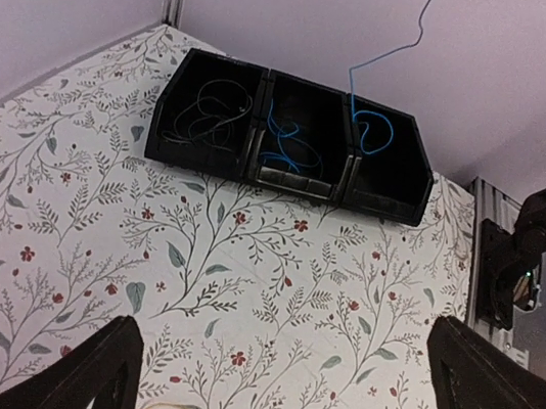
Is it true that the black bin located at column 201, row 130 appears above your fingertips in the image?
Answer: yes
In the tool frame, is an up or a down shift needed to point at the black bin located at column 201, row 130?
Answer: down
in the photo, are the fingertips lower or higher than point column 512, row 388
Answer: higher
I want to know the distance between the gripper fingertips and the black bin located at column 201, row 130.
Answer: 40.7 cm
